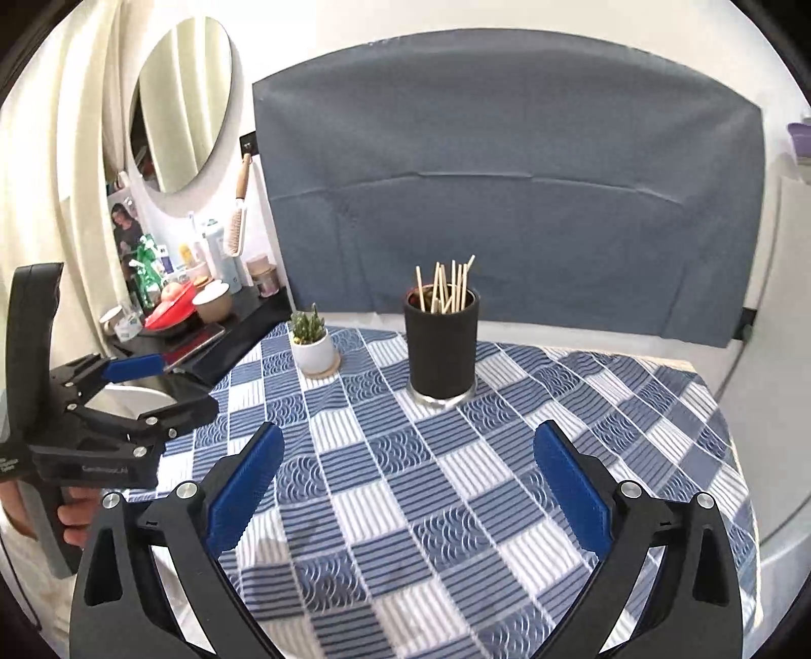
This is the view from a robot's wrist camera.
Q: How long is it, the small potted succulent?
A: 12 cm
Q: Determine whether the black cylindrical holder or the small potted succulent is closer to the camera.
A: the black cylindrical holder
